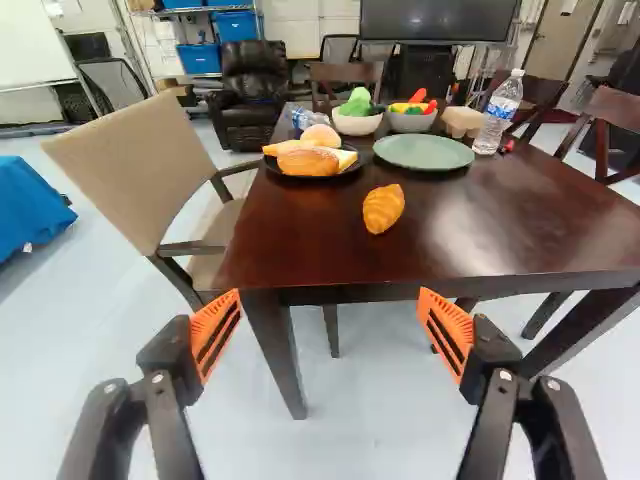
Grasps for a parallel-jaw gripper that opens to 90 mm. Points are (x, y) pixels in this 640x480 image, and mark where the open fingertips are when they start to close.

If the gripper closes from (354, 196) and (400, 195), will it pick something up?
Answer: No

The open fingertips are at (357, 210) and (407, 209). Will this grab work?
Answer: Yes

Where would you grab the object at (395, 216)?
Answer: [[357, 208], [408, 212]]

